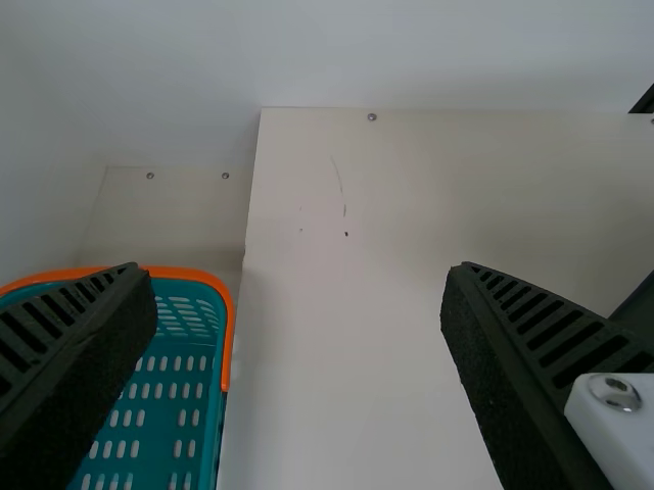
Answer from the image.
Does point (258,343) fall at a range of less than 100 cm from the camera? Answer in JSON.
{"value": true}
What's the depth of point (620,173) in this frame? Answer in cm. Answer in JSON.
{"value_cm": 55.8}
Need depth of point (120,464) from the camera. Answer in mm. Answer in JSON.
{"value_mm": 495}
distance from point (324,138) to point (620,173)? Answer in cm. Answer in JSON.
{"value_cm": 42.4}
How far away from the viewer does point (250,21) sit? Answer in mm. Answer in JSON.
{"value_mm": 491}
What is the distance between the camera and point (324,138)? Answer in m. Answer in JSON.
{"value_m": 0.583}
